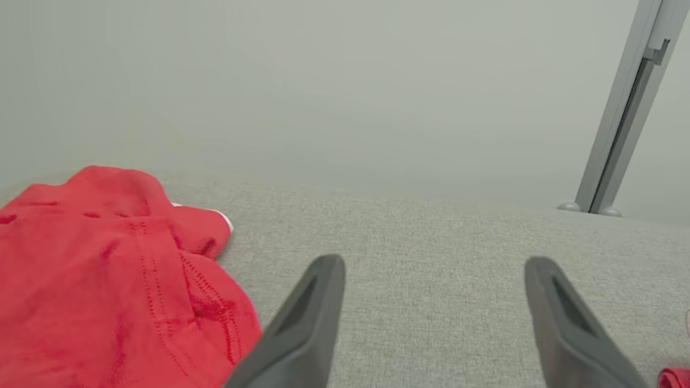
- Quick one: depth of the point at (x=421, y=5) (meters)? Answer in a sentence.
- Seen from the camera, the point at (x=421, y=5) lies at a depth of 0.640m.
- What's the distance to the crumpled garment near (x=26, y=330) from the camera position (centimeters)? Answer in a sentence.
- The crumpled garment near (x=26, y=330) lies at roughly 23.2cm from the camera.
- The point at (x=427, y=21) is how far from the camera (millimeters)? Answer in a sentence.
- Looking through the camera, the point at (x=427, y=21) is about 647mm away.
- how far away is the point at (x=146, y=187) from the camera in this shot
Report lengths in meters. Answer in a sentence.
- The point at (x=146, y=187) appears at a camera distance of 0.383m.
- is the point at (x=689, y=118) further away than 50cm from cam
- Yep
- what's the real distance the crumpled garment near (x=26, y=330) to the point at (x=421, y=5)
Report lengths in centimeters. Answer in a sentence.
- The vector from the crumpled garment near (x=26, y=330) to the point at (x=421, y=5) has a length of 56.5cm.
